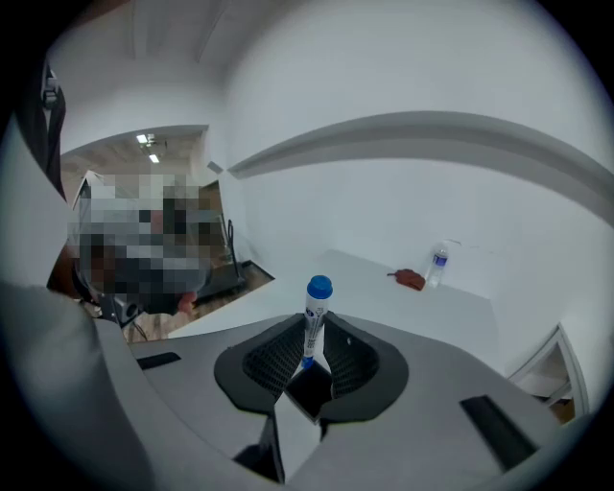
Input: Give an estimate of the distance between the spot at pixel (312,126) and the spot at pixel (413,326). Report lengths in cm.
Output: approx. 88.6 centimetres
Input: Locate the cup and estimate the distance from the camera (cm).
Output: not in the image
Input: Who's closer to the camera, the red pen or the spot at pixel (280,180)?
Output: not in view
Input: Next, the distance between the spot at pixel (292,285) and the spot at pixel (322,171). Report lengths in cm.
Output: approx. 62.2 centimetres
Input: Point to a pen, then give the depth in cm.
Output: (316,317), 10.1 centimetres
